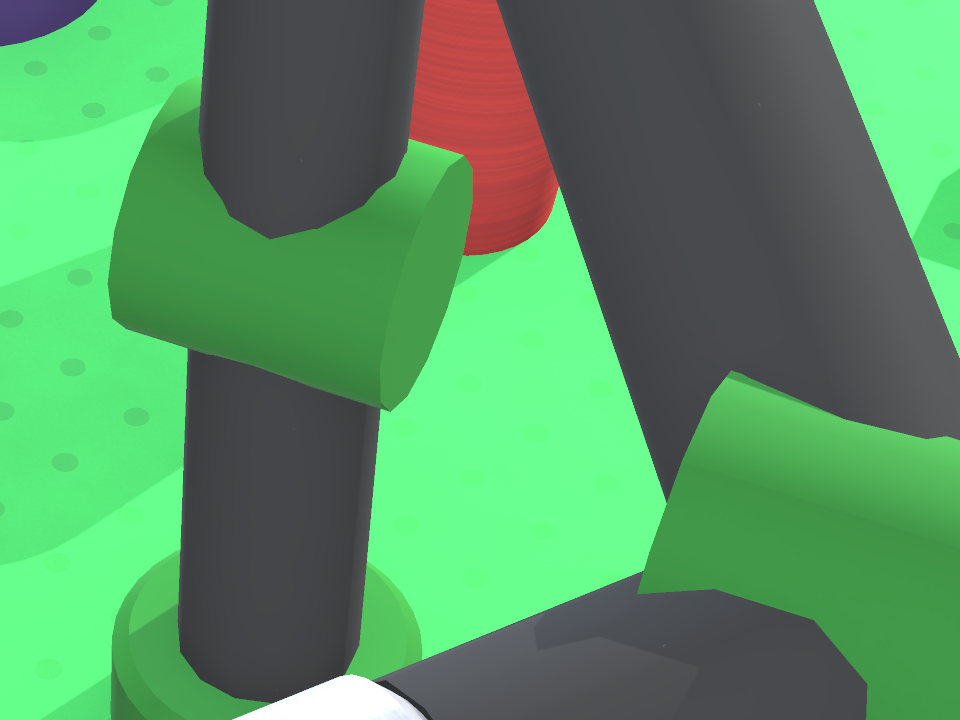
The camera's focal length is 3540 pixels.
Which one's further back, the point at [130, 224] or the point at [378, 479]?
point at [378, 479]
Quick one: depth of the point at [28, 87]? Answer in centimetres. Leave out the unit.
104.9
How far does the camera sit from the point at [64, 358]? Answer in centimetres. Leave out the unit.
96.9
what is distance of the point at [633, 320] to the camera
Answer in centimetres. Leave out the unit.
48.6
What's the camera's distance to the point at [139, 470]? Answer in centimetres. Leave out the unit.
94.1
In the actual world, the point at [378, 479] is how far from the point at [28, 87]? Answer in centimetres. Leave out the unit.
18.7
How far does the point at [171, 669] lie from the point of view of this shot? Answer in centimetres. Leave out the unit.
84.6
